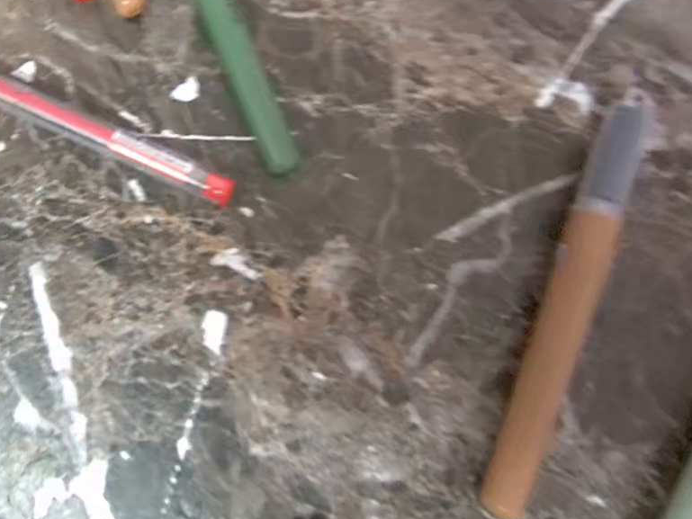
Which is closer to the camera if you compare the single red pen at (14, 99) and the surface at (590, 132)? the single red pen at (14, 99)
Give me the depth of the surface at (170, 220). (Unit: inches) 7.1 inches
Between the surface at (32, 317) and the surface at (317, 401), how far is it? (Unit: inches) 3.4 inches
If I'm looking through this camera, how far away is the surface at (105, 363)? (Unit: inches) 6.9 inches
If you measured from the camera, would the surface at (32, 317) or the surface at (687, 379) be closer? the surface at (32, 317)
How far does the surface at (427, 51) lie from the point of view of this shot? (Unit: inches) 7.6 inches
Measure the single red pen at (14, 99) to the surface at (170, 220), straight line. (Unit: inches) 2.3 inches
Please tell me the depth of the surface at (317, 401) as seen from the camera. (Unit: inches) 7.5 inches
